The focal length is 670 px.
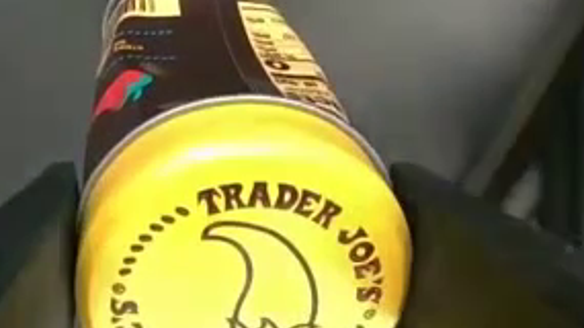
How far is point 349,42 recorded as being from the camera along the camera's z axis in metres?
0.227

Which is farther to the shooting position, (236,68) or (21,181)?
(21,181)

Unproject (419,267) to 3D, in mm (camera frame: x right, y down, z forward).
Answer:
(17, 14, 97)

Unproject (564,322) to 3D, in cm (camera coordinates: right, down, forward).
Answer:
(2.5, 1.5, 6.9)

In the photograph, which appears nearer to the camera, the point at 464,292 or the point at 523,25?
the point at 464,292

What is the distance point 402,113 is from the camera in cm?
24.4

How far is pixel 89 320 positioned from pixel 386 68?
164 mm

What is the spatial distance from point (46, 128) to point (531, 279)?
7.63 inches

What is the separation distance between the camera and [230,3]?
13.6 centimetres

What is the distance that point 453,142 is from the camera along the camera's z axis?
9.97 inches

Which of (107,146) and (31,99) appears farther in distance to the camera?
(31,99)

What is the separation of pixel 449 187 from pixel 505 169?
163 mm

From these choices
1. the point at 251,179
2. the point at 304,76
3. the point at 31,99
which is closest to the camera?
the point at 251,179

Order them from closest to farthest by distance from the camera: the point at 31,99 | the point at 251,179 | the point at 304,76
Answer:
the point at 251,179
the point at 304,76
the point at 31,99

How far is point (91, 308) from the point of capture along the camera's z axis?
0.292 feet

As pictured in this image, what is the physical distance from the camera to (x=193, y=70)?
0.334ft

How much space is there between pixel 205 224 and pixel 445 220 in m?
0.030

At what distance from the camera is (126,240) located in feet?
0.277

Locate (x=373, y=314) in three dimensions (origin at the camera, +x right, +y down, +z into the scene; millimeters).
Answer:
(11, 21, 99)

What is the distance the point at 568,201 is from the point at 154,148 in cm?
18.8

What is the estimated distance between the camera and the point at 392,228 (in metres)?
0.094

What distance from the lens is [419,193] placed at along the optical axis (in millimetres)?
98

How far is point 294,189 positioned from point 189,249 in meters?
0.015
